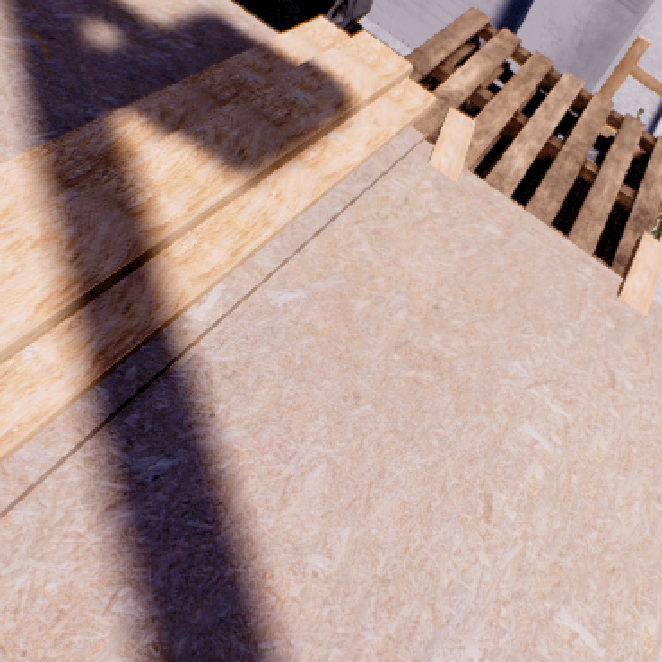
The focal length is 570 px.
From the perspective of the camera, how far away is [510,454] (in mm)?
1659

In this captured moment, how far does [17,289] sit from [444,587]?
128 cm

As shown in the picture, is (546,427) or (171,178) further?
(171,178)

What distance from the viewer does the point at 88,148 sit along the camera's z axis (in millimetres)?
1949

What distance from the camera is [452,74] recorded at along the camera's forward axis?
3786 millimetres

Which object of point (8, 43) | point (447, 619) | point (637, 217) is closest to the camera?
point (447, 619)

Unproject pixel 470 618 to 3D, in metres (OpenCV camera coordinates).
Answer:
(0.35, 0.72, 1.37)

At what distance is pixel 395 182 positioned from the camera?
2.22 meters

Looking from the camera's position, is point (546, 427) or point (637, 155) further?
point (637, 155)

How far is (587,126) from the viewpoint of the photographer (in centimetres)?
394

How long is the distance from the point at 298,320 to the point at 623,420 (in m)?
1.15

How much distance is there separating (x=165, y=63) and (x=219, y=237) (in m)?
0.89

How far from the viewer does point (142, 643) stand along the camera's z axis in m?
1.22

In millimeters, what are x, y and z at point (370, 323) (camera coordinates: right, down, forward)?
(135, -21, 1806)

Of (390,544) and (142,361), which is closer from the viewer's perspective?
(390,544)

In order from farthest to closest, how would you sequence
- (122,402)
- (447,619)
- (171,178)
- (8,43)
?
1. (8,43)
2. (171,178)
3. (122,402)
4. (447,619)

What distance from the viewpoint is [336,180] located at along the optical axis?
217cm

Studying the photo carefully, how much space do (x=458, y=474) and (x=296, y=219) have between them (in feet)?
3.40

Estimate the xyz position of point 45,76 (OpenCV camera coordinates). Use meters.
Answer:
(-0.92, -0.84, 2.12)

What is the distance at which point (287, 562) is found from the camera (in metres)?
1.36

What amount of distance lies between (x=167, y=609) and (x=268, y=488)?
0.33 metres

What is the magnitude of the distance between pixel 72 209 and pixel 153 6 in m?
1.25

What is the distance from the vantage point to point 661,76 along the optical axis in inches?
321
